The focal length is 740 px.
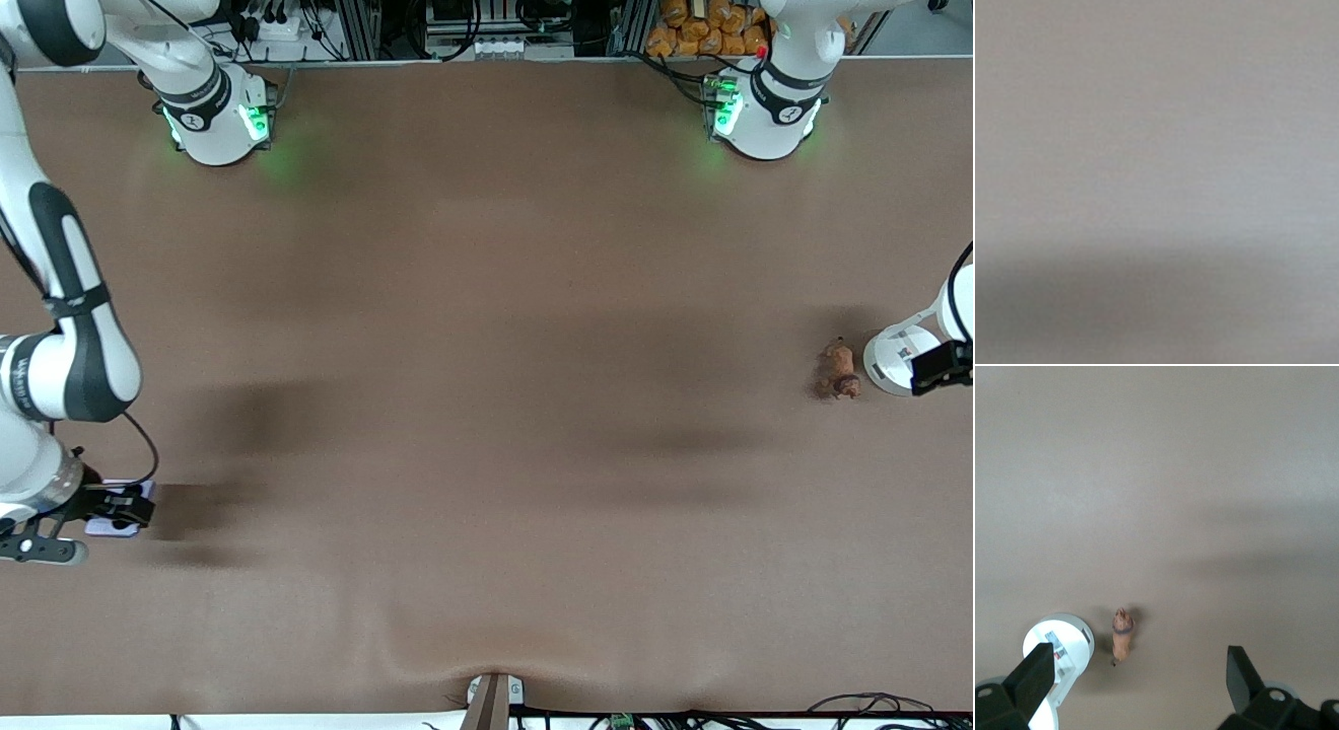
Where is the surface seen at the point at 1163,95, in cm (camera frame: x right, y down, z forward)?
(0.3, -2.8, 24.6)

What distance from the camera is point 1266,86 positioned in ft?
0.801

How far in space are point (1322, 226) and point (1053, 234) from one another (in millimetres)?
88

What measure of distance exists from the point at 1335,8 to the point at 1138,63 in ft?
0.223

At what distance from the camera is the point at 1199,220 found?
0.241m

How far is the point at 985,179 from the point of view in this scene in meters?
0.248

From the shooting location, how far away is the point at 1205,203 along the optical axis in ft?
0.791

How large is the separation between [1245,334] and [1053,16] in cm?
12.3

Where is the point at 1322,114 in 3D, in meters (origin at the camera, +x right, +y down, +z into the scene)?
(0.055, -0.022, 0.242)

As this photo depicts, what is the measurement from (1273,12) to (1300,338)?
108 millimetres

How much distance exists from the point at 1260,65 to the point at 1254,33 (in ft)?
0.036

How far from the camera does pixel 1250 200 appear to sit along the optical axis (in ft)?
0.788

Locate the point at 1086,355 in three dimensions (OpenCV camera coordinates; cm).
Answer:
(-2.3, 5.7, 23.8)

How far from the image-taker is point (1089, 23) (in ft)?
0.824

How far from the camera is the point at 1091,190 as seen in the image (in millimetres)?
245

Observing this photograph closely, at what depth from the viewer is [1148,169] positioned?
24.4 cm

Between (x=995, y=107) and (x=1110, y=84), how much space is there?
39 mm

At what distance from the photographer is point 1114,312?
239mm
